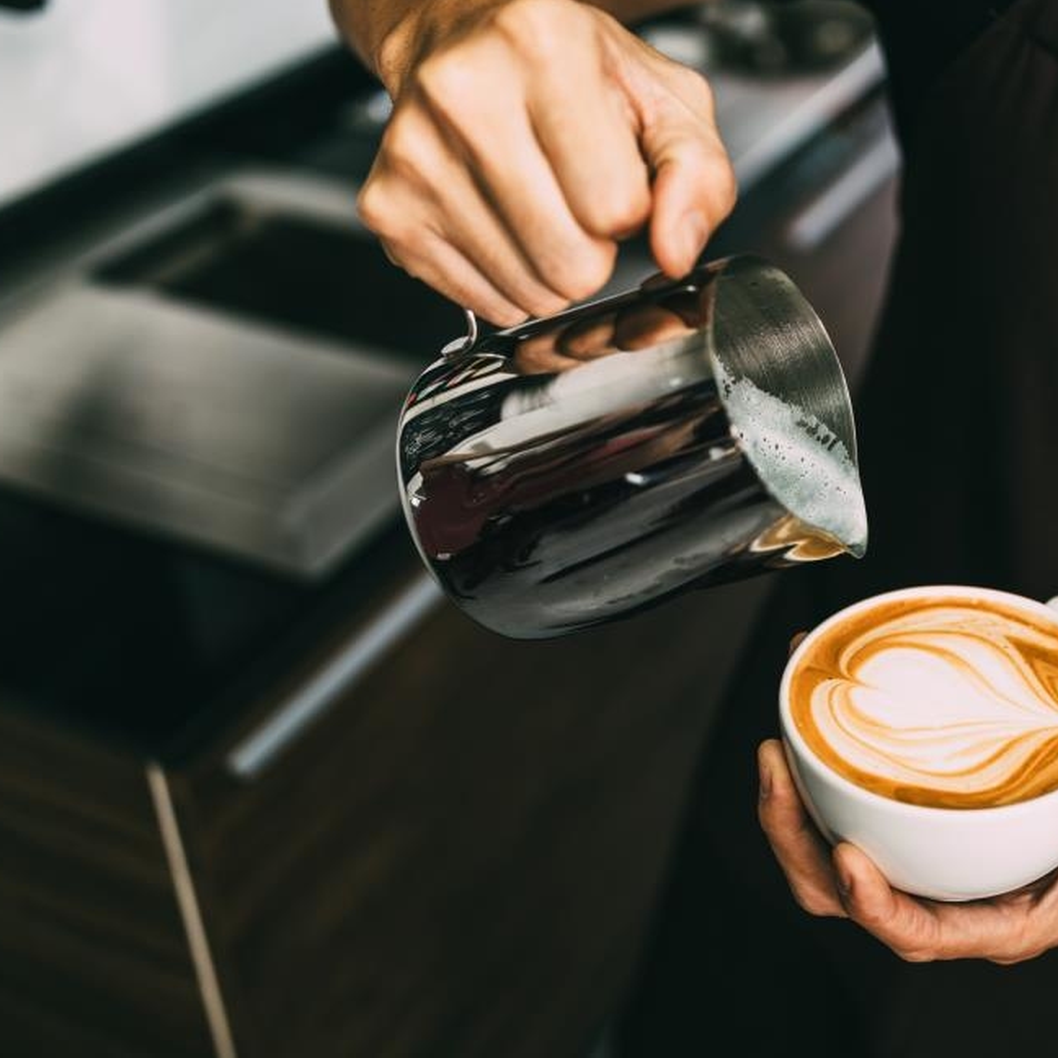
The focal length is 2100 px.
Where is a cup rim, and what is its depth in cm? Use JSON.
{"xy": [949, 810], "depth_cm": 56.7}
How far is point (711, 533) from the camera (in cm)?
54.5
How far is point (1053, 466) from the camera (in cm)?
74.3
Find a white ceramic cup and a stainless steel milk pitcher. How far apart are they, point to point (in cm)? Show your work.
White ceramic cup: pixel (978, 830), depth: about 56.3 cm
Stainless steel milk pitcher: pixel (632, 449), depth: about 53.6 cm
Gap across the image: about 13.6 cm
Depth gap = 56.3 - 53.6 = 2.7 cm
Total distance = sqrt(gap across the image^2 + depth gap^2) = sqrt(13.6^2 + 2.7^2) = 13.9 cm
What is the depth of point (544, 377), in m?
0.544
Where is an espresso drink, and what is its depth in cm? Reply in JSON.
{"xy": [952, 701], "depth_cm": 62.0}
